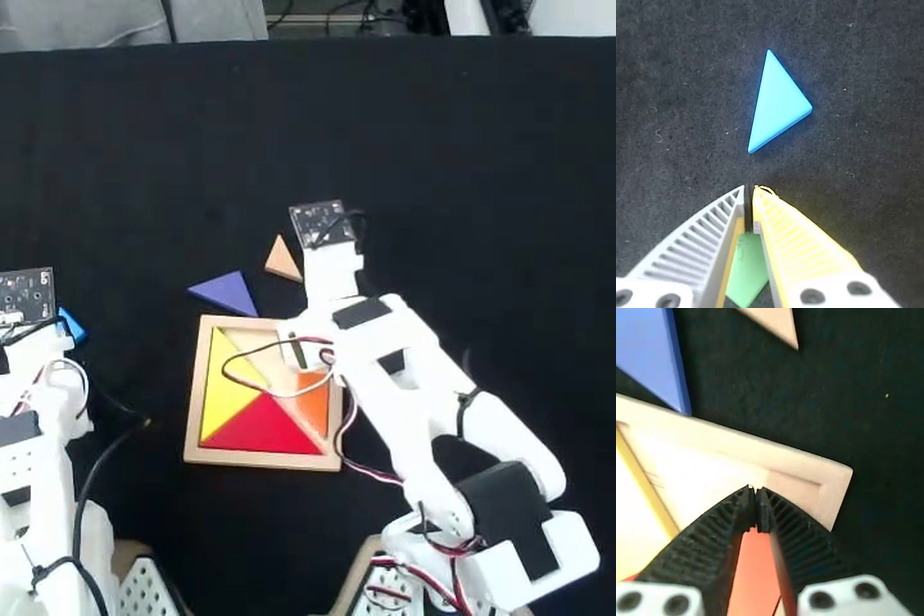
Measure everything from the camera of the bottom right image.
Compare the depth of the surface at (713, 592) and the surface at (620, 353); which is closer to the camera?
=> the surface at (713, 592)
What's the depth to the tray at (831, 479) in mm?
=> 121 millimeters
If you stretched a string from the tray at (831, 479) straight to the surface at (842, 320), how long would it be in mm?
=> 63 millimeters
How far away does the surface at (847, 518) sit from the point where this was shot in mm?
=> 127 millimeters
